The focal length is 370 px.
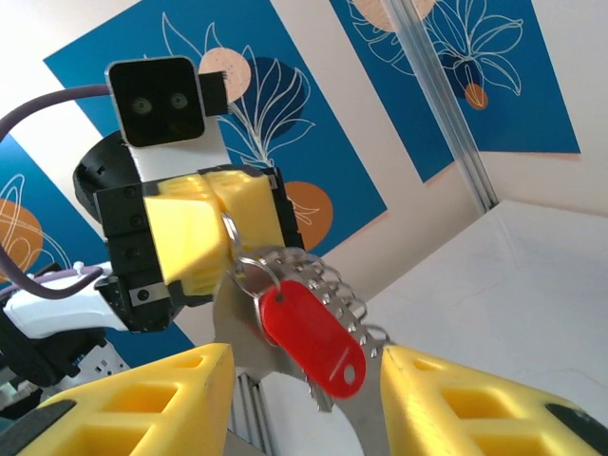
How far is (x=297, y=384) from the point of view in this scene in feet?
2.410

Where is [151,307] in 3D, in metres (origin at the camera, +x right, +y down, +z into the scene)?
(-0.080, 0.042, 0.198)

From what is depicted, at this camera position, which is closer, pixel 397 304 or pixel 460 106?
pixel 397 304

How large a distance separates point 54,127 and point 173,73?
0.625 m

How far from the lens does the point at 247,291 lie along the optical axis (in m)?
0.129

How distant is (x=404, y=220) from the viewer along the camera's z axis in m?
0.896

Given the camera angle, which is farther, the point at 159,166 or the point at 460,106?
the point at 460,106

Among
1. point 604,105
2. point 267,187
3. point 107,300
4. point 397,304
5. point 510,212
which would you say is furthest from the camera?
point 510,212

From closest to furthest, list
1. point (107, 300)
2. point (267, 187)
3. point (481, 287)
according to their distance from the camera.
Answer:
1. point (267, 187)
2. point (107, 300)
3. point (481, 287)

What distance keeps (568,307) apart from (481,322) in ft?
0.411

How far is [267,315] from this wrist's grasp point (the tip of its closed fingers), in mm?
32

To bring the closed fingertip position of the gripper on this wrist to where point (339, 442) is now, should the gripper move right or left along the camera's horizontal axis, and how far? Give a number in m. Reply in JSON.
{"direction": "right", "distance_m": 0.056}

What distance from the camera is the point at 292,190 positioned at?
2.653ft

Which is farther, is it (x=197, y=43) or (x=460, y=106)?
(x=460, y=106)

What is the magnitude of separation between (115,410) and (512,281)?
71.4cm

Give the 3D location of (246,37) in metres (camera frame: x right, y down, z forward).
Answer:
(-0.109, -0.372, 0.725)

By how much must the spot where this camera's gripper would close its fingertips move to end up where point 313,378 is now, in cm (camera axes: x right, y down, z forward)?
(0.2, 1.6, 2.8)

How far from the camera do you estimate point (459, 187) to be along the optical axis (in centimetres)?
92.0

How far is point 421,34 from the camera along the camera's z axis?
78.3 centimetres

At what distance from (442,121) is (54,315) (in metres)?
0.821

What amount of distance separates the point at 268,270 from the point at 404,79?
0.812 meters

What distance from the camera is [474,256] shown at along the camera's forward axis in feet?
2.522

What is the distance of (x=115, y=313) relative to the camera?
33.1cm

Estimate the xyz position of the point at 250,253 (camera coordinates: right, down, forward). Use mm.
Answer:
(-19, 9, 134)

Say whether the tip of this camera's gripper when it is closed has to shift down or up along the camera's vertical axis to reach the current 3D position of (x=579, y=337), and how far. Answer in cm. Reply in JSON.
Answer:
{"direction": "down", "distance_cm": 11.6}

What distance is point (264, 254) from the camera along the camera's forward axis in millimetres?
137

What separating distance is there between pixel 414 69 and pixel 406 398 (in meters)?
0.869
